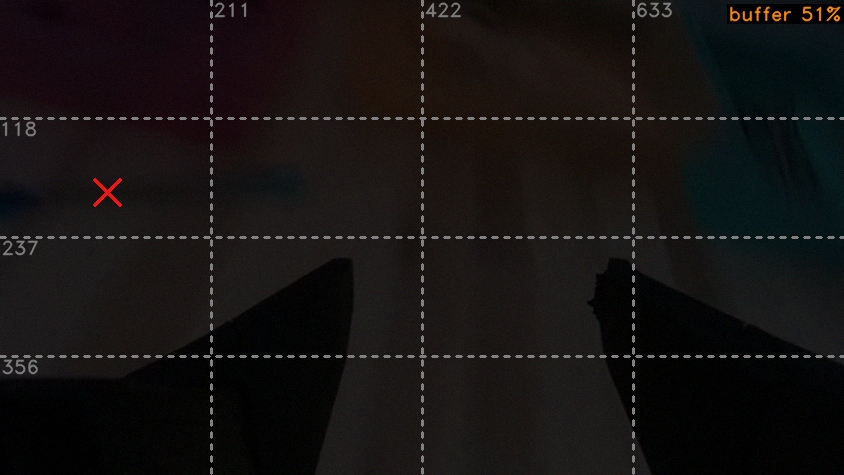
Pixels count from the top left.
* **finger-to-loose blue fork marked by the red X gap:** 24.5 cm.
